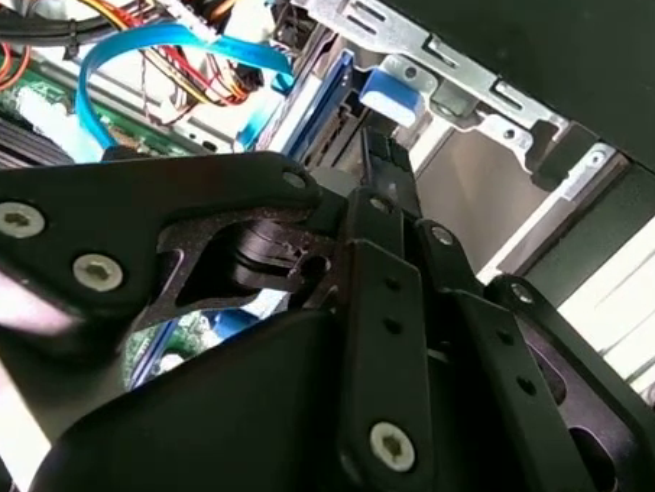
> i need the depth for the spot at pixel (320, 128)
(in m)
Depth: 0.179 metres.
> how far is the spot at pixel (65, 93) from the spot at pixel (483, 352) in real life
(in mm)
roughly 303 millimetres
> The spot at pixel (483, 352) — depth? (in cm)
The spot at pixel (483, 352) sits about 9.0 centimetres away.
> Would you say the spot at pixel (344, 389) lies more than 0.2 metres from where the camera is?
No.
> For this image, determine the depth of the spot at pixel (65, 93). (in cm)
That's 31.8 centimetres.
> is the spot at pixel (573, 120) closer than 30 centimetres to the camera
Yes.
